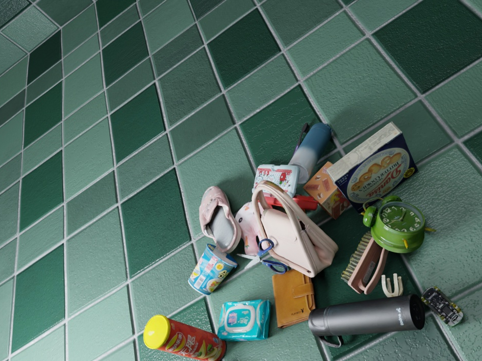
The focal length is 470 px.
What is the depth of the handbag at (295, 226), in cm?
108.2
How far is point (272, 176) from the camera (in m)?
1.30
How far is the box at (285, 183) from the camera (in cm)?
116.2
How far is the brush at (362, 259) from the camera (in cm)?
104.5
